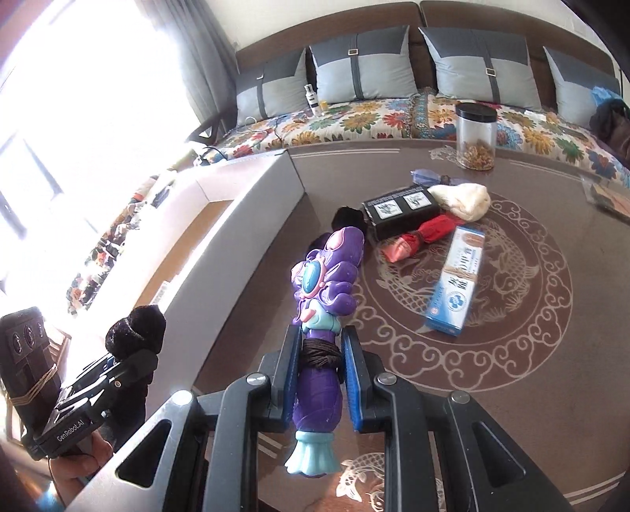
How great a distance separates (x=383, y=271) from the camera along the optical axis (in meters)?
0.306

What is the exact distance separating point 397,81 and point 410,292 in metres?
1.146

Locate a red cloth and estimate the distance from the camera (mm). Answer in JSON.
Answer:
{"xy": [421, 236], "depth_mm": 292}

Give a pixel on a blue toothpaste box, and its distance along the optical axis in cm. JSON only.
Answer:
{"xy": [456, 284], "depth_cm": 23.6}

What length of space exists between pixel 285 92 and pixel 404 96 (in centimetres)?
70.5

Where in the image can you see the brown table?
(551,355)

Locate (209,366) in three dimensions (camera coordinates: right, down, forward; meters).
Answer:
(-0.154, 0.135, 0.298)

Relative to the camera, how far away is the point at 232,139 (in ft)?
4.200

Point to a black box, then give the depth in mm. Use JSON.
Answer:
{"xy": [401, 211], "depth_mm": 311}

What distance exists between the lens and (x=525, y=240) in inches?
9.95

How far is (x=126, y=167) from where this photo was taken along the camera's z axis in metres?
1.134

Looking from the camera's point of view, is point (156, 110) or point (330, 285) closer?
point (330, 285)

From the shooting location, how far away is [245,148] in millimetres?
1045

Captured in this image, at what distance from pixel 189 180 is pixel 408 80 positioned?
1.088 m

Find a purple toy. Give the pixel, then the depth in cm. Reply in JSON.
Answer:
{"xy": [327, 292], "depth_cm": 12.0}

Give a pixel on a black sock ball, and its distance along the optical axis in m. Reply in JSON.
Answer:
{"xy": [348, 219], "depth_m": 0.320}

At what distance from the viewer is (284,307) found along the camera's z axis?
1.055 feet

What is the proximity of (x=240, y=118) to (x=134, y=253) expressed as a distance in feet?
4.617

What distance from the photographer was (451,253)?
260 millimetres

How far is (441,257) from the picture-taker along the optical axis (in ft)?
0.948

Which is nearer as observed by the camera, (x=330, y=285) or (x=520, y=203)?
(x=330, y=285)

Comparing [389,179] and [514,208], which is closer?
[514,208]

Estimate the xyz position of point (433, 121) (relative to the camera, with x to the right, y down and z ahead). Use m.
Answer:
(0.415, -0.542, 0.686)
